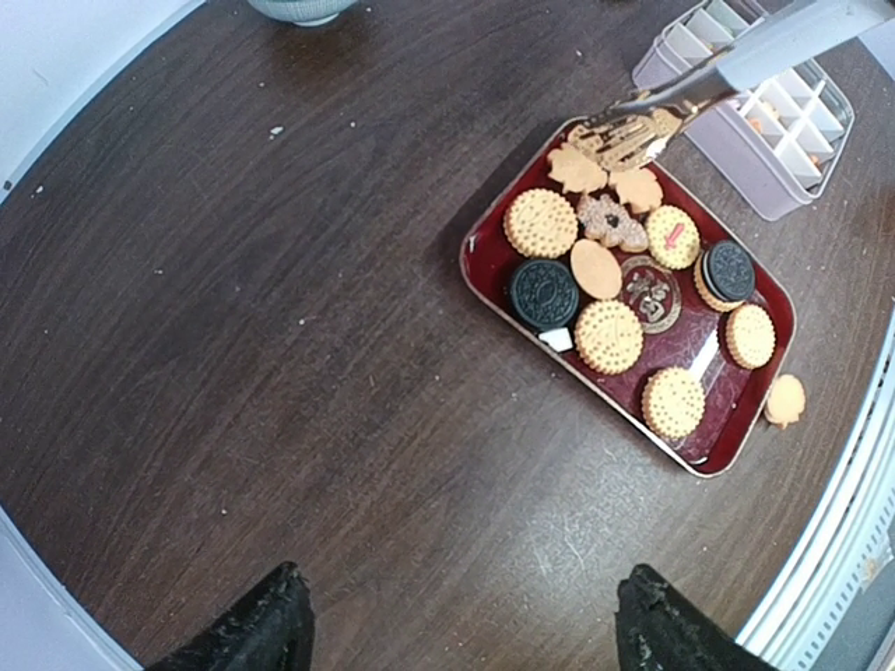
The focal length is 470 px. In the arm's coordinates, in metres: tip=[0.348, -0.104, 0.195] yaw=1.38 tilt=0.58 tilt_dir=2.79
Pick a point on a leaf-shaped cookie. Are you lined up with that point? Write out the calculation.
Leaf-shaped cookie: pixel (579, 175)
Spot straight below the gripper: (430, 481)
Error right in the picture ≈ 0.097 m
Error up in the picture ≈ 0.199 m
Picture right, in the arm's axes = (cos(yaw), sin(yaw)) = (cos(1.38), sin(1.38)) = (0.190, 0.982)
Picture up, in the arm's axes = (-sin(yaw), cos(yaw)) = (-0.982, 0.190)
Move = error right × picture right + error up × picture up = 0.097 × (0.190, 0.982) + 0.199 × (-0.982, 0.190) = (-0.177, 0.133) m
Target = tip + move = (0.348, -0.104) + (-0.177, 0.133) = (0.171, 0.029) m
Distance to move = √((-0.177)² + 0.133²) = 0.221 m
Lined up (within 0.02 m)? 0.221 ≥ 0.02, so no
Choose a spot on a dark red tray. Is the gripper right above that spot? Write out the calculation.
Dark red tray: pixel (691, 343)
Spot straight below the gripper: (430, 481)
Error right in the picture ≈ 0.185 m
Error up in the picture ≈ 0.089 m
Picture right, in the arm's axes = (cos(yaw), sin(yaw)) = (cos(1.38), sin(1.38)) = (0.190, 0.982)
Picture up, in the arm's axes = (-sin(yaw), cos(yaw)) = (-0.982, 0.190)
Move = error right × picture right + error up × picture up = 0.185 × (0.190, 0.982) + 0.089 × (-0.982, 0.190) = (-0.052, 0.199) m
Target = tip + move = (0.348, -0.104) + (-0.052, 0.199) = (0.296, 0.095) m
Distance to move = √((-0.052)² + 0.199²) = 0.206 m
Lined up (within 0.02 m)? 0.206 ≥ 0.02, so no
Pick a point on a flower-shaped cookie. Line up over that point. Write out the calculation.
Flower-shaped cookie: pixel (607, 222)
Spot straight below the gripper: (430, 481)
Error right in the picture ≈ 0.116 m
Error up in the picture ≈ 0.167 m
Picture right, in the arm's axes = (cos(yaw), sin(yaw)) = (cos(1.38), sin(1.38)) = (0.190, 0.982)
Picture up, in the arm's axes = (-sin(yaw), cos(yaw)) = (-0.982, 0.190)
Move = error right × picture right + error up × picture up = 0.116 × (0.190, 0.982) + 0.167 × (-0.982, 0.190) = (-0.142, 0.146) m
Target = tip + move = (0.348, -0.104) + (-0.142, 0.146) = (0.206, 0.042) m
Distance to move = √((-0.142)² + 0.146²) = 0.204 m
Already lined up (within 0.02 m)? 0.204 ≥ 0.02, so no
